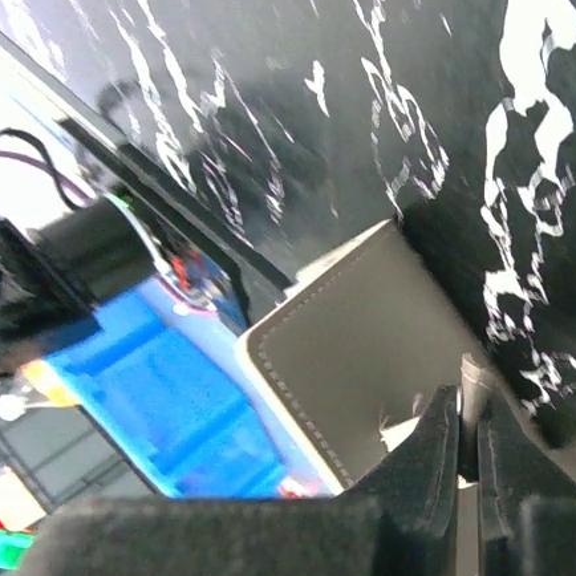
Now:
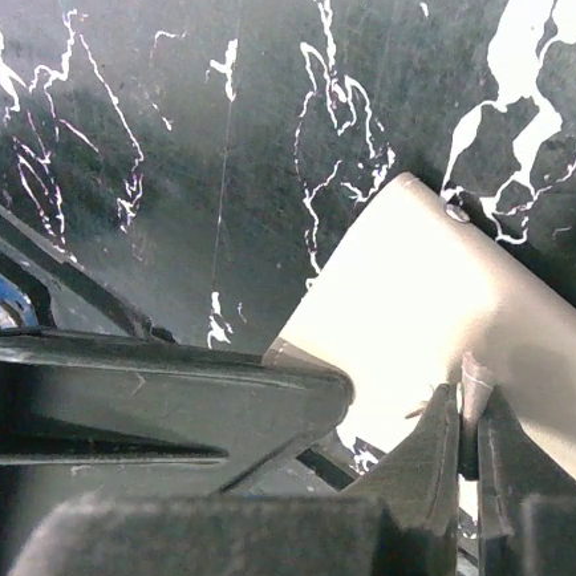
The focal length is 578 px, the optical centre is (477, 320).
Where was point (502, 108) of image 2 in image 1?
[523, 112]
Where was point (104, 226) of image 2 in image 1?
[262, 218]
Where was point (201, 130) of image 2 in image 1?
[309, 141]
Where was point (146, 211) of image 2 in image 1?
[288, 207]
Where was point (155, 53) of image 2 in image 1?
[270, 77]
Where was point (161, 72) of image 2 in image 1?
[277, 90]
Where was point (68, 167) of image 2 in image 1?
[235, 174]
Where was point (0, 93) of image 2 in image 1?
[186, 116]
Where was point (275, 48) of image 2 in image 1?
[346, 67]
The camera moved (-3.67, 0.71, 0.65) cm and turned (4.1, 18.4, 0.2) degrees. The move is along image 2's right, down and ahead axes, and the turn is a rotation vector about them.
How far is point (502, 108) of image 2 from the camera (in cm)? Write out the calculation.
Match in image 1: (523, 112)
Lens distortion: small
Without the rotation = (523, 112) rotated by (-4.1, -18.4, -0.2) degrees = (335, 153)
Parallax in x = 335 − 502 = -167 px
Pixels from centre = 335 − 477 = -142 px
Depth = (focal length × move right − pixels from centre × move ahead) / parallax = (578 × (-3.67) − (-142) × 0.65) / (-167) = (-2121.26 − (-92.3)) / (-167) = -2028.96 / (-167) = 12.1 cm
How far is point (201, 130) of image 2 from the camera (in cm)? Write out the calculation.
Match in image 1: (309, 141)
Lens distortion: small
Without the rotation = (309, 141) rotated by (-4.1, -18.4, -0.2) degrees = (84, 161)
Parallax in x = 84 − 201 = -117 px
Pixels from centre = 84 − 477 = -393 px
Depth = (focal length × move right − pixels from centre × move ahead) / parallax = (578 × (-3.67) − (-393) × 0.65) / (-117) = (-2121.26 − (-255.45)) / (-117) = -1865.81 / (-117) = 15.9 cm
